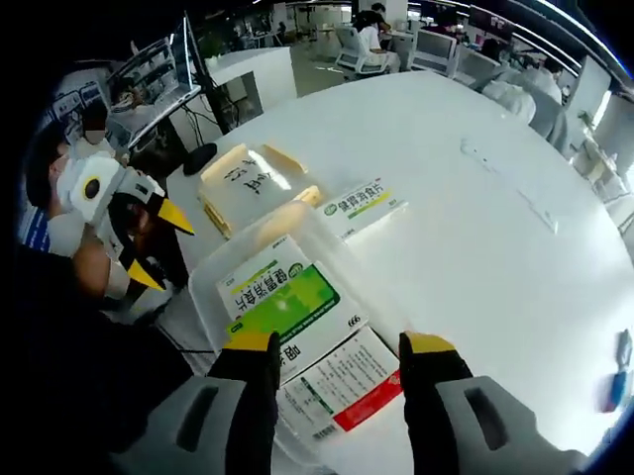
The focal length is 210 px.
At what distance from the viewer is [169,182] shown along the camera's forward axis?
0.377 m

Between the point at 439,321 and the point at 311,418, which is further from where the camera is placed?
the point at 439,321

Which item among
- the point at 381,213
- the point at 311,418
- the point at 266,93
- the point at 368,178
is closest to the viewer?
the point at 311,418

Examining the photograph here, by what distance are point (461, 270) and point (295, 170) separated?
0.982ft

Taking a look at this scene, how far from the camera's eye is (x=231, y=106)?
5.693 feet

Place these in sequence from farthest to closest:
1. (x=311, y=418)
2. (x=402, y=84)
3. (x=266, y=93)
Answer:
(x=266, y=93), (x=402, y=84), (x=311, y=418)

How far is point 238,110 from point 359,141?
2.121m

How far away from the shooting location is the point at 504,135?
1.466 feet

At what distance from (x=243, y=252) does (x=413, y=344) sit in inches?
9.16

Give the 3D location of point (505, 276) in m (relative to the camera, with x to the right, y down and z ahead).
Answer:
(0.258, 0.054, 0.247)

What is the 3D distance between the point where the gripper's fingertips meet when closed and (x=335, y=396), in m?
0.087

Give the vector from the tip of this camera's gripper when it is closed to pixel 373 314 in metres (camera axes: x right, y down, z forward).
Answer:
(0.030, 0.030, 0.108)

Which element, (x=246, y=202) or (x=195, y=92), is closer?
(x=246, y=202)

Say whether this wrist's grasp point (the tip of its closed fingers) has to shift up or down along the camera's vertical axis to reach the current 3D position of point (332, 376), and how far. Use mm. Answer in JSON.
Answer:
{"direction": "down", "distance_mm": 65}

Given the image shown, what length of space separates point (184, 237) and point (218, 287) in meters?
0.159

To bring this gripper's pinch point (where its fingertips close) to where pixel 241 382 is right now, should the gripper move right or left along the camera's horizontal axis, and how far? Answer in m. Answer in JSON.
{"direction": "left", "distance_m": 0.048}

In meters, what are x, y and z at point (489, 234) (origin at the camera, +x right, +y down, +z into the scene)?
(0.250, -0.013, 0.283)

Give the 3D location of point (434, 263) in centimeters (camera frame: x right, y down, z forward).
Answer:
(13.0, 3.0, 26.4)

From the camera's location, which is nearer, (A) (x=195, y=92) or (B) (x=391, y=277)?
(B) (x=391, y=277)

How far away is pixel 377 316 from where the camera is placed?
234 mm

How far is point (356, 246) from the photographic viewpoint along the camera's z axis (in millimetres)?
275

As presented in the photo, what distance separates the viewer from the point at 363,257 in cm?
27.1

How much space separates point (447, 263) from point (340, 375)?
20.2 cm

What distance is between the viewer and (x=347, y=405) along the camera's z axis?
0.481ft

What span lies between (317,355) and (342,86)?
2.386ft

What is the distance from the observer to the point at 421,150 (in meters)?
0.378

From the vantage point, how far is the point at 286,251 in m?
0.244
